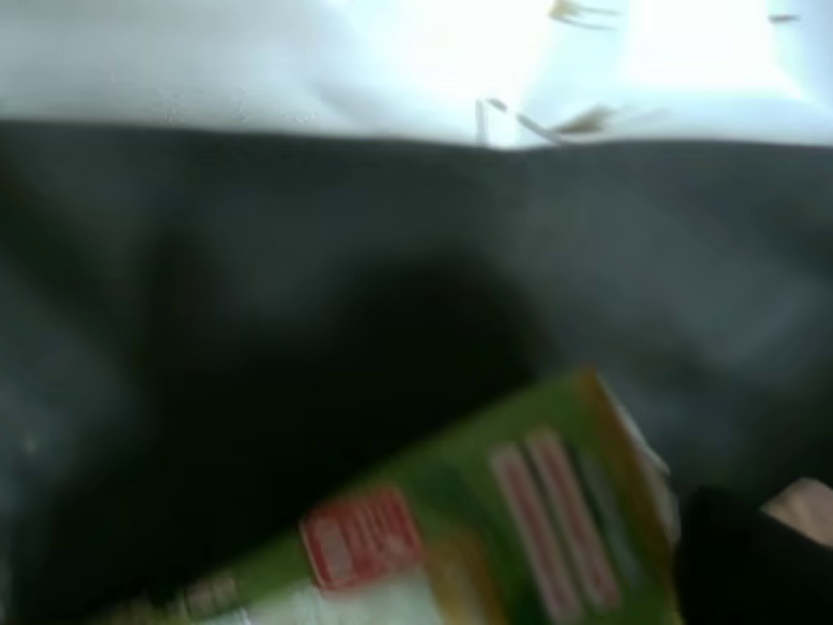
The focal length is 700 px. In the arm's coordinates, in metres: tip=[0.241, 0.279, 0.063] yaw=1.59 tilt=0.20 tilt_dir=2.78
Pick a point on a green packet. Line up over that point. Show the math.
Green packet: at (485, 557)
Going straight down, the gripper lands at: (316, 522)
Gap right in the image ≈ 0.022 m
Gap up in the image ≈ -0.002 m
Image right, in the arm's axes = (cos(yaw), sin(yaw)) = (cos(1.59), sin(1.59)) = (-0.019, 1.000)
Image up, in the arm's axes = (-sin(yaw), cos(yaw)) = (-1.000, -0.019)
Move = gap right * image right + gap up * image up = 0.022 * (-0.019, 1.000) + (-0.002) * (-1.000, -0.019) = (0.002, 0.022) m
Goal = tip + move = (0.241, 0.279) + (0.002, 0.022) = (0.243, 0.301) m
Length of the move = sqrt(0.002^2 + 0.022^2) = 0.022 m
Already lined up (within 0.02 m)? 0.022 >= 0.02, so no
